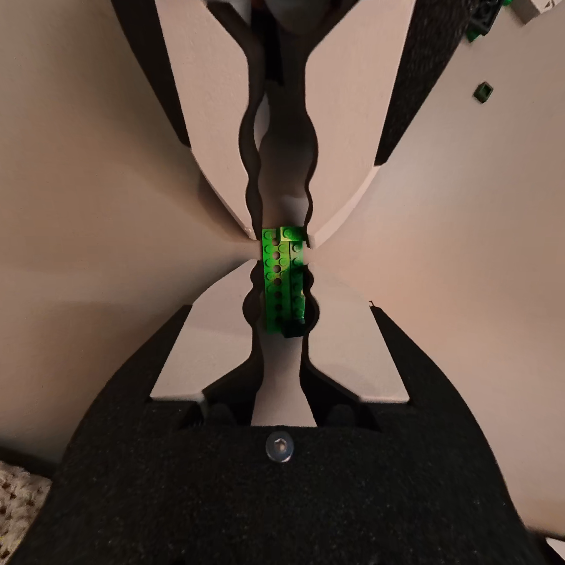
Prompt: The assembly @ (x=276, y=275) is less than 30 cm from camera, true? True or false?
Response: true

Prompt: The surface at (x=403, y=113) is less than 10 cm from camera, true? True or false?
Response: true

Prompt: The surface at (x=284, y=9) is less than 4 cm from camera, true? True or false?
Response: false

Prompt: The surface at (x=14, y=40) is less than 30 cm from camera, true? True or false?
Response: true

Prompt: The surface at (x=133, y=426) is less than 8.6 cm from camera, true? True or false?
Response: true

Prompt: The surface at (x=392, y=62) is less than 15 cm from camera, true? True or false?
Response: true

